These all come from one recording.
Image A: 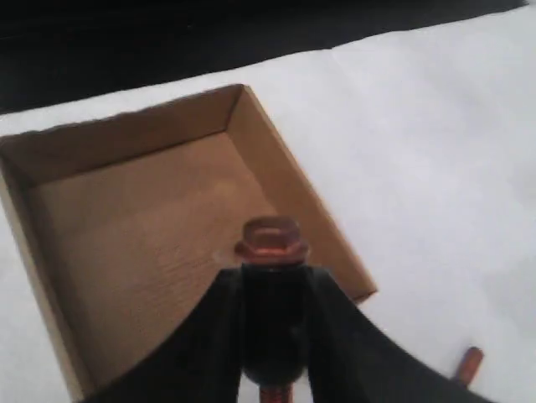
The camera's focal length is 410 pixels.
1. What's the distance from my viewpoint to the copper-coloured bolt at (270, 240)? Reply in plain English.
The image puts the copper-coloured bolt at (270, 240) at a depth of 10.8 centimeters.
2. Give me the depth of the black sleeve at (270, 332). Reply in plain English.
The camera is separated from the black sleeve at (270, 332) by 10.7 centimeters.
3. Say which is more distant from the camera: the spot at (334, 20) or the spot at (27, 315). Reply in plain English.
Of the spot at (334, 20) and the spot at (27, 315), the camera is farther from the spot at (334, 20).
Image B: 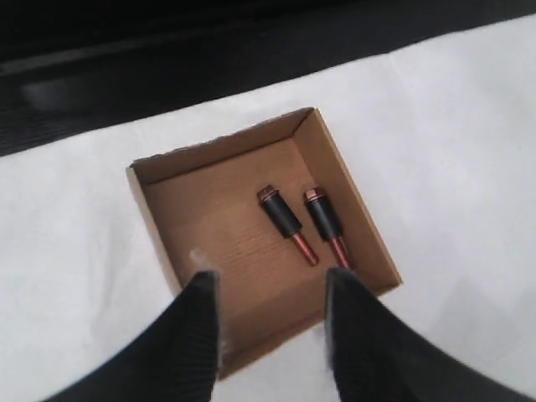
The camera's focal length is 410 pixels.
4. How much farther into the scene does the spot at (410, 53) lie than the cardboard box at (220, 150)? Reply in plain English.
Subtracting the depth of the cardboard box at (220, 150) from that of the spot at (410, 53) gives 10.3 centimeters.
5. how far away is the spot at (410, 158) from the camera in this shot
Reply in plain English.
Relative to the camera, the spot at (410, 158) sits at a depth of 38.3 centimeters.
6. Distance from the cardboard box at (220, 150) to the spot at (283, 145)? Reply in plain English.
The vector from the spot at (283, 145) to the cardboard box at (220, 150) has a length of 6.5 centimeters.
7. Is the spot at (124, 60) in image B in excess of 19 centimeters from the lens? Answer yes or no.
yes
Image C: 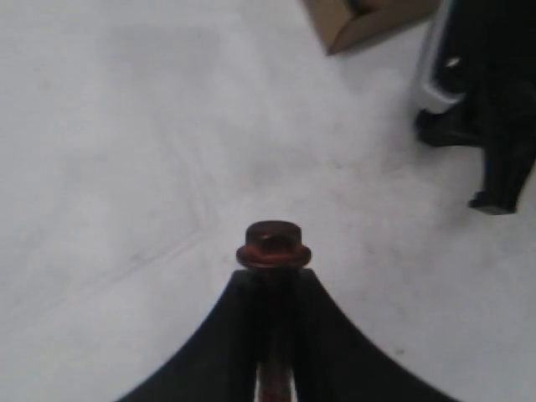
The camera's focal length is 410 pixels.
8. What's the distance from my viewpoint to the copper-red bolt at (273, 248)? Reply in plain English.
The camera sees the copper-red bolt at (273, 248) at a depth of 10.5 centimeters.
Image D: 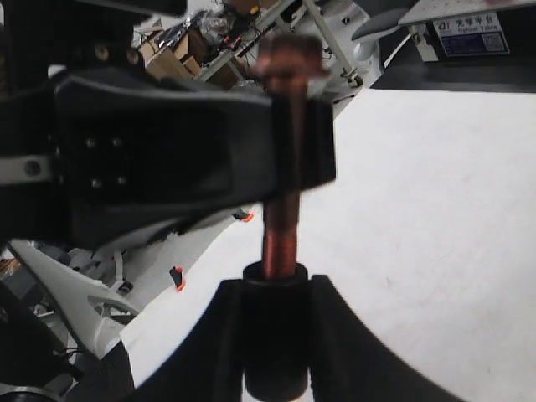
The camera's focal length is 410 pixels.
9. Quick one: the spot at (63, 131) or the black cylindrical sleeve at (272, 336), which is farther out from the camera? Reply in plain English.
Checking the black cylindrical sleeve at (272, 336) against the spot at (63, 131), the farther from the camera turns out to be the spot at (63, 131).
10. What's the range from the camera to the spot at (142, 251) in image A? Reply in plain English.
The camera sees the spot at (142, 251) in image A at a depth of 29.0 centimeters.
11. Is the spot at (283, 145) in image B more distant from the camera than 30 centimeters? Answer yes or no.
yes
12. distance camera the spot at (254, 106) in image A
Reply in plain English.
The spot at (254, 106) in image A lies at roughly 31.5 centimeters from the camera.
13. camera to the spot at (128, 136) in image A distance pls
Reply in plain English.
Along the camera's viewing axis, the spot at (128, 136) in image A is 30.2 centimeters out.
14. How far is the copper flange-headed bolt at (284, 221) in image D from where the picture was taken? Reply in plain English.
The camera sees the copper flange-headed bolt at (284, 221) in image D at a depth of 10.6 centimeters.
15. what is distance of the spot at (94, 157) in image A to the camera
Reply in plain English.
In camera coordinates, the spot at (94, 157) in image A has a depth of 30.2 centimeters.
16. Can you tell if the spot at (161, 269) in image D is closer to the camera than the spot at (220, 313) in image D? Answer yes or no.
no
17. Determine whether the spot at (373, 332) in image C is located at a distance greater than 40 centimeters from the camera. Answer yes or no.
no
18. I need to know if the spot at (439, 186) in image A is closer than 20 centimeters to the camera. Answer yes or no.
no
